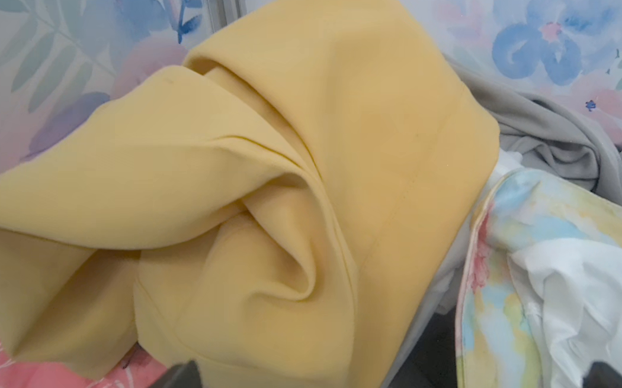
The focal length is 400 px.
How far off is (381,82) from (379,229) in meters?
0.080

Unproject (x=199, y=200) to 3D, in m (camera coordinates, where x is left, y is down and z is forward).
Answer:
(0.039, 0.001, 0.159)

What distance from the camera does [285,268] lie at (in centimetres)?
17.5

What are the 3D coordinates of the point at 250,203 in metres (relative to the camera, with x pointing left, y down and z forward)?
(0.024, 0.003, 0.181)

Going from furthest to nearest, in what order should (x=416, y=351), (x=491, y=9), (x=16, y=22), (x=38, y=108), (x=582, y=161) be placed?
(x=491, y=9) > (x=38, y=108) > (x=16, y=22) > (x=582, y=161) > (x=416, y=351)

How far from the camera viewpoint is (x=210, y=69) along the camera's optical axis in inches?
9.51

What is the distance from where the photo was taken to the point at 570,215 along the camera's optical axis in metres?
0.166

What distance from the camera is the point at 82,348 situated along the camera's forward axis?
0.230 meters

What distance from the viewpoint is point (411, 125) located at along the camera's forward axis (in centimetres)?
22.4

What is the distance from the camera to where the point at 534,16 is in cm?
39.3

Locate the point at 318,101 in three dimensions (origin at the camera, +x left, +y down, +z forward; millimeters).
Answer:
(-6, -46, 210)

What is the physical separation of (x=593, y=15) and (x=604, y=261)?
35.7 centimetres

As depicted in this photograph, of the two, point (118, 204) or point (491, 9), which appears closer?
point (118, 204)

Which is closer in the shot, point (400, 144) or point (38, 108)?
point (400, 144)

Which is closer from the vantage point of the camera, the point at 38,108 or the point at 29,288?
the point at 29,288

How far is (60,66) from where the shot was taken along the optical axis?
35.6cm

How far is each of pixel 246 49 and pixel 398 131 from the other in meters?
0.096

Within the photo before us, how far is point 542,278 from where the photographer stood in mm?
159

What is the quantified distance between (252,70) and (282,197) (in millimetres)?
80

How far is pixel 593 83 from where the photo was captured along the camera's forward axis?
40.1 centimetres

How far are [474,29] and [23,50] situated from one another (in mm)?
413

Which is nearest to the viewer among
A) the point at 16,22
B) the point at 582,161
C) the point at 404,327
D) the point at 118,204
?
the point at 118,204

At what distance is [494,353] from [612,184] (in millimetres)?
189
